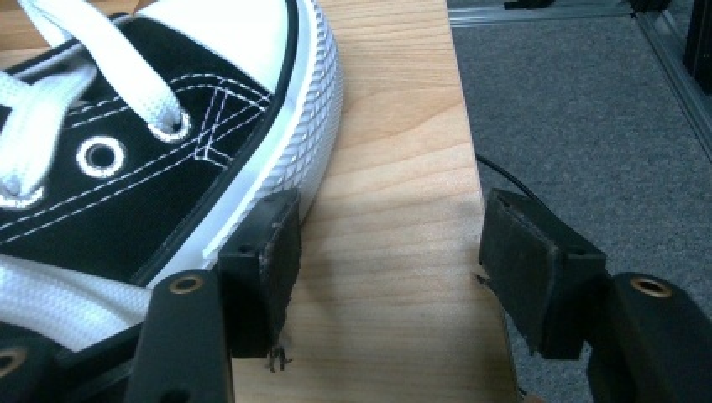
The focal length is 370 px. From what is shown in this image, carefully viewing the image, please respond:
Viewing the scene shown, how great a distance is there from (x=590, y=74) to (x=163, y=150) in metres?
1.067

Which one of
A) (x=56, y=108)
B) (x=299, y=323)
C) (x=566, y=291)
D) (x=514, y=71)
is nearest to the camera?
(x=566, y=291)

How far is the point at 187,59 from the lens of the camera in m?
0.108

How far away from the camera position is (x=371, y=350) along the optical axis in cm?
10.6

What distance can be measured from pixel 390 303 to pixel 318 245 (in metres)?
0.031

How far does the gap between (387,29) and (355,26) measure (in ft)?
0.053

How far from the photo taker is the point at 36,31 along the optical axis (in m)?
0.219

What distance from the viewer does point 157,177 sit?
0.320ft

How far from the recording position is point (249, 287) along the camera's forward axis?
0.222 feet

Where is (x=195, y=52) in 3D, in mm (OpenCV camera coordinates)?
(-49, -45, 110)

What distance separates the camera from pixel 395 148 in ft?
0.459

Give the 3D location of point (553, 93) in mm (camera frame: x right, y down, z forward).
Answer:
(482, -263, 884)

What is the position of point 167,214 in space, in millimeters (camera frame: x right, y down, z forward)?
(-51, 4, 98)

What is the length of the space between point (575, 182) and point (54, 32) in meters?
0.846

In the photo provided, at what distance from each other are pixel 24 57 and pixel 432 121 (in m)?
0.238

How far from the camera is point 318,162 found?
0.415ft

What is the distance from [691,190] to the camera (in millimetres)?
716

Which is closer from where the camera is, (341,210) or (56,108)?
(56,108)

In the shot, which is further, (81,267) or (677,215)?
(677,215)

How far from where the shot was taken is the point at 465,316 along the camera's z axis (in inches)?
4.27

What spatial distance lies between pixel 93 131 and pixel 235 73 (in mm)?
41

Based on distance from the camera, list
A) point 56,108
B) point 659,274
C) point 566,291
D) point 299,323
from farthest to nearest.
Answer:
point 659,274 > point 299,323 > point 56,108 > point 566,291

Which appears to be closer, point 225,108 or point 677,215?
point 225,108
